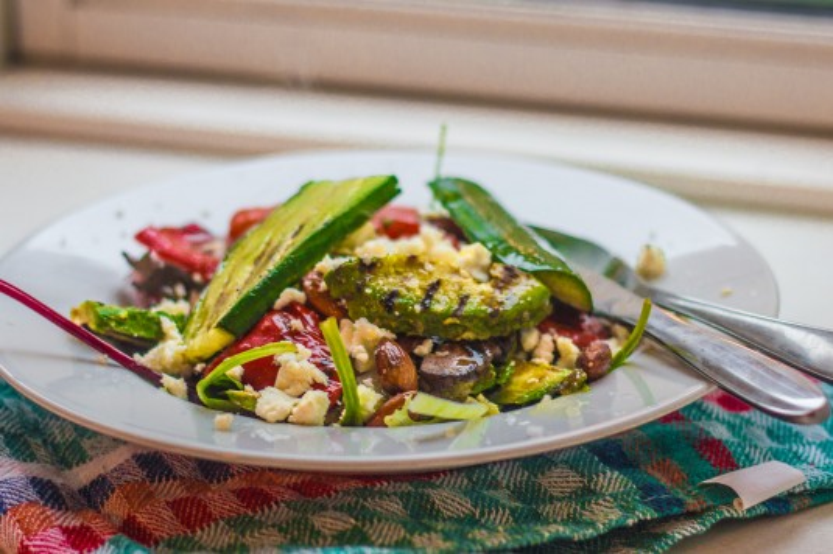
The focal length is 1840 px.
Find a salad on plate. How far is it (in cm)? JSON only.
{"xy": [362, 312], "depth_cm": 62.4}
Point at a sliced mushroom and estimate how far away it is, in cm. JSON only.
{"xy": [455, 369], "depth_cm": 59.9}
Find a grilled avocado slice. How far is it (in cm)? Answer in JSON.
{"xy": [438, 298], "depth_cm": 61.6}
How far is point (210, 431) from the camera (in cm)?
57.2
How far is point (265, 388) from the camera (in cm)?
60.5
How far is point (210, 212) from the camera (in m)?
0.772
